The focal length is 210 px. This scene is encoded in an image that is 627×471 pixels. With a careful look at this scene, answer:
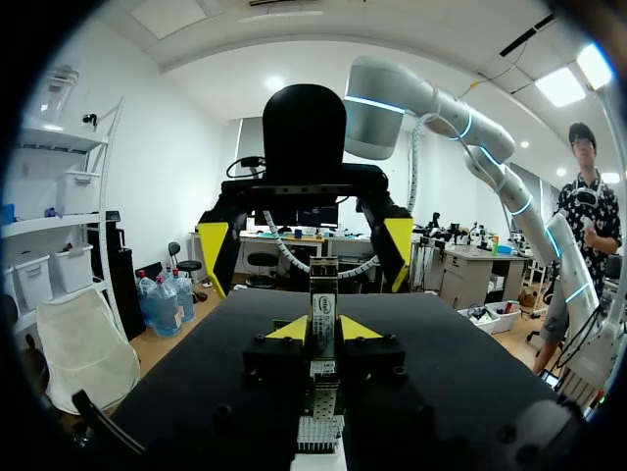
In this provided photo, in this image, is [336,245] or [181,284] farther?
[336,245]

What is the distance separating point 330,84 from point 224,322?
249.3 centimetres

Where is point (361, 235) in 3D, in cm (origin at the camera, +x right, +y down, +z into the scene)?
(49.5, -5.1, 266.0)

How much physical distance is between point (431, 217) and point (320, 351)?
3.183m

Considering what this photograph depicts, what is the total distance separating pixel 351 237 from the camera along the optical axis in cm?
252.5

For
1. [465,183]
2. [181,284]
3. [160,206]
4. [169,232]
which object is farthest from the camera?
[465,183]

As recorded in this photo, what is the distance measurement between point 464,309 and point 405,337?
1.734 meters

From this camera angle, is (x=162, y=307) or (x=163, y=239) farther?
(x=163, y=239)

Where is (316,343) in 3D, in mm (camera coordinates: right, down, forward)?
(-3, 57, 103)

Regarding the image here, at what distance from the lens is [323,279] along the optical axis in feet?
0.362

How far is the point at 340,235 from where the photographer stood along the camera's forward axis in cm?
261.4

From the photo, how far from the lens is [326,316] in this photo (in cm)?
10.7

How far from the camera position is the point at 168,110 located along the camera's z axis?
152.6cm

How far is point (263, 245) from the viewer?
2987mm

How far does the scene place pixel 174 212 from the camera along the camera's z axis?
2.081 meters

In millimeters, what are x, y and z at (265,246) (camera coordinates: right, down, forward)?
(-846, 102, 2978)

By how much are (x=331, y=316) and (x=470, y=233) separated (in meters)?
3.187

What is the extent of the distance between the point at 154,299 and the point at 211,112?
2774 millimetres

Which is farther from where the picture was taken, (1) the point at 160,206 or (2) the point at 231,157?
(2) the point at 231,157

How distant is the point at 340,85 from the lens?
6.239ft

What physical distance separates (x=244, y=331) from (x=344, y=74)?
2.355 m

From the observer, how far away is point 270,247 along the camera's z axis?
2962mm

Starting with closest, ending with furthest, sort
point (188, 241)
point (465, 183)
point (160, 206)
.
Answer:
point (160, 206) → point (188, 241) → point (465, 183)
